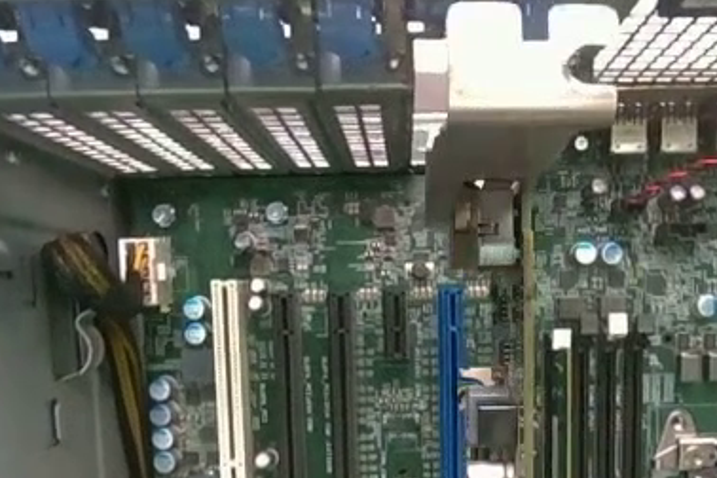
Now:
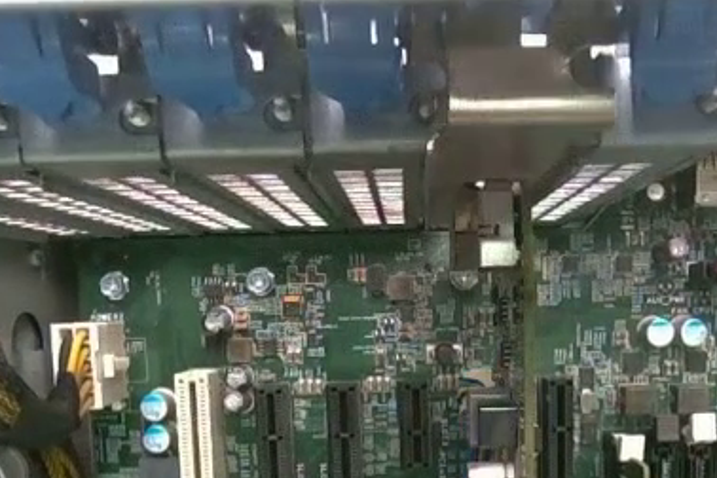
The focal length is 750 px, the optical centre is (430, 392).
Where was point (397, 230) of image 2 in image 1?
[383, 173]
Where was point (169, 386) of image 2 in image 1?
[206, 292]
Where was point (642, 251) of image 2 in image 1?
[573, 191]
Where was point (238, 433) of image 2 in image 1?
[257, 332]
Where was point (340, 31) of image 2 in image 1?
[338, 11]
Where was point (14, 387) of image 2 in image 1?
[104, 269]
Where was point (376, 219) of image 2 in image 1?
[366, 160]
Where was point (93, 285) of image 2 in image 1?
[146, 215]
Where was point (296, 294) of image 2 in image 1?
[304, 223]
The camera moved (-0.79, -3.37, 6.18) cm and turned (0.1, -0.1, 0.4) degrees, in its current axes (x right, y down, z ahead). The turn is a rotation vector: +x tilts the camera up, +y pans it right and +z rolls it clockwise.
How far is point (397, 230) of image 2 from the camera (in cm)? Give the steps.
In image 1: (383, 173)
Lens distortion: small
With the camera's turn undone = (383, 173) rotated by (-0.1, 0.1, -0.4) degrees = (383, 175)
Shift in y = 175 - 230 = -55 px
Pixels from centre = 175 - 392 = -217 px
Depth = (focal length * move down - pixels from centre * move ahead) / shift = (750 * (-3.37) - (-217) * 6.18) / (-55) = (-2527.5 - (-1341.06)) / (-55) = -1186.44 / (-55) = 21.6 cm
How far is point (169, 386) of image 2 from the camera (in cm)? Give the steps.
In image 1: (206, 292)
Lens distortion: small
With the camera's turn undone = (206, 292) rotated by (-0.1, 0.1, -0.4) degrees = (207, 295)
Shift in y = 295 - 386 = -91 px
Pixels from centre = 295 - 392 = -97 px
Depth = (focal length * move down - pixels from centre * move ahead) / shift = (750 * (-3.37) - (-97) * 6.18) / (-91) = (-2527.5 - (-599.46)) / (-91) = -1928.04 / (-91) = 21.2 cm
